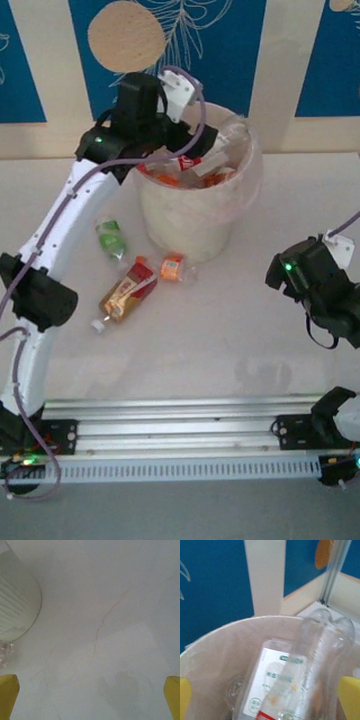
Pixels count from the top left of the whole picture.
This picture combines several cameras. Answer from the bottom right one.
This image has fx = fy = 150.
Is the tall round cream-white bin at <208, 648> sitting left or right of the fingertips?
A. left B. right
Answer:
A.
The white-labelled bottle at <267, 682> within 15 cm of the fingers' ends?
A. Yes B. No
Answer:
A.
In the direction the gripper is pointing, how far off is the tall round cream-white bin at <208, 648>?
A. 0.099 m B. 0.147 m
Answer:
A.
